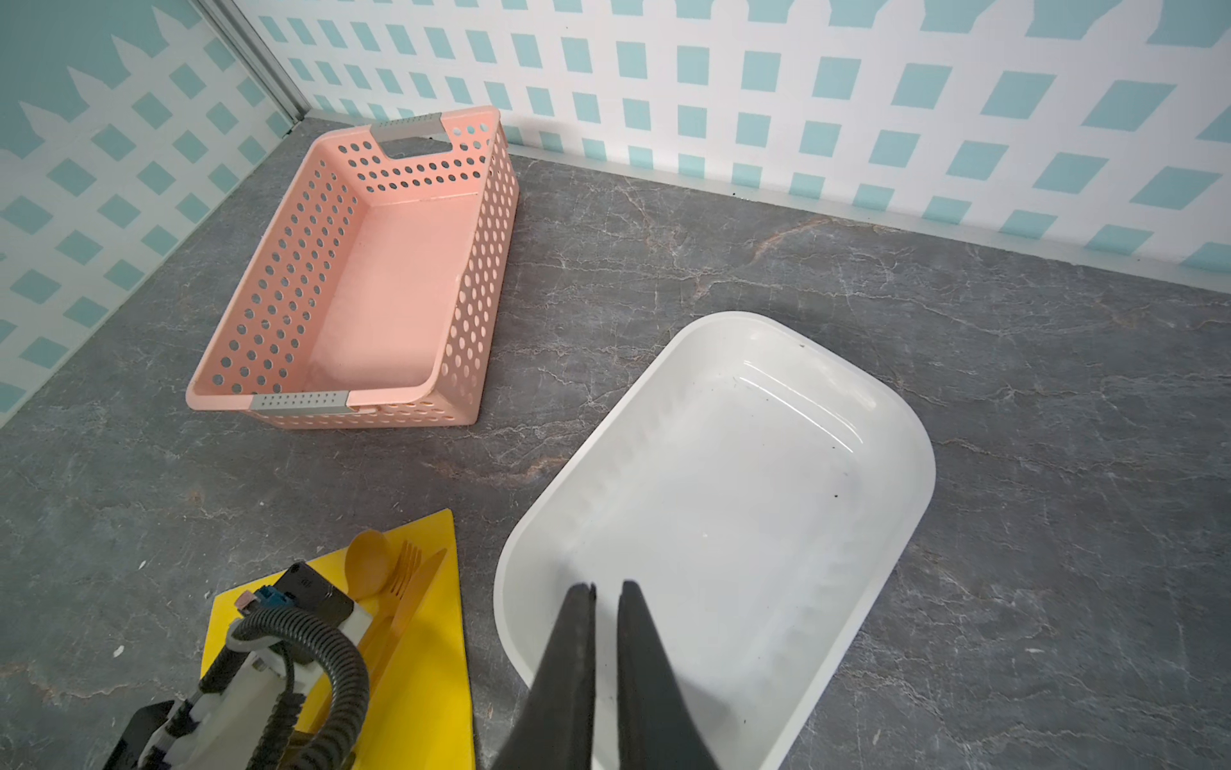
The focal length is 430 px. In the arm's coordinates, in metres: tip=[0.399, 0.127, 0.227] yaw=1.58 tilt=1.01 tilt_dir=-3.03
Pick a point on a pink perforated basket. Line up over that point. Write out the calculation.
Pink perforated basket: pixel (352, 338)
Where the gripper would land: (654, 631)
Offset right in the image ≈ -0.283 m
Offset up in the image ≈ 0.242 m
Image right, in the arm's axes = (cos(yaw), sin(yaw)) = (cos(1.58), sin(1.58)) = (-0.009, 1.000)
Image up, in the arm's axes = (-sin(yaw), cos(yaw)) = (-1.000, -0.009)
Move = offset right × image right + offset up × image up = -0.283 × (-0.009, 1.000) + 0.242 × (-1.000, -0.009) = (-0.239, -0.285) m
Goal = tip + move = (0.399, 0.127) + (-0.239, -0.285) = (0.160, -0.158) m
Length of the move = √((-0.239)² + (-0.285)²) = 0.372 m
Lined up to begin with (within 0.02 m)? 0.372 ≥ 0.02, so no
